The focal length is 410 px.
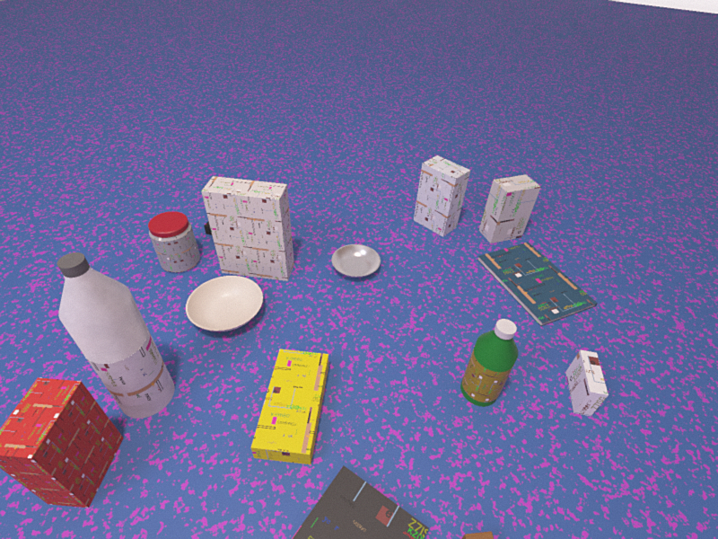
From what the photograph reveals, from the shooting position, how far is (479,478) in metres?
0.641

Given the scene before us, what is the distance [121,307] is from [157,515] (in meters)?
0.299

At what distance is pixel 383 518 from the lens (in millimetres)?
581

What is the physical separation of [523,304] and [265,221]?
580 mm

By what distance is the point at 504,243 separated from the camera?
42.31 inches

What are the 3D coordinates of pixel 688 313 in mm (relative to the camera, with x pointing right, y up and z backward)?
(728, -98, -916)

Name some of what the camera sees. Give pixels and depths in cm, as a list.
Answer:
- box (58, 443): 52.0 cm
- bottle (490, 364): 65.1 cm

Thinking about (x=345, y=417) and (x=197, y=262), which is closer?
(x=345, y=417)

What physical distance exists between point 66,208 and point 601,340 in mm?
1343

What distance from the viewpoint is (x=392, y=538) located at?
56.4 cm

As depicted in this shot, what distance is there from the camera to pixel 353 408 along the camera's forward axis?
28.29 inches

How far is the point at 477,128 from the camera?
62.83 inches

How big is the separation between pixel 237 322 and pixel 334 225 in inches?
15.37

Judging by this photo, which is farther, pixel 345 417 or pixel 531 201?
pixel 531 201

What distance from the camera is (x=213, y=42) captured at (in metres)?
2.307

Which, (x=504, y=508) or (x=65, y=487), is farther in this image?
(x=504, y=508)

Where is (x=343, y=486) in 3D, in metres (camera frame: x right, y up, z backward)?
(-0.023, -0.319, -0.610)

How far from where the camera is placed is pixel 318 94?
5.880 feet
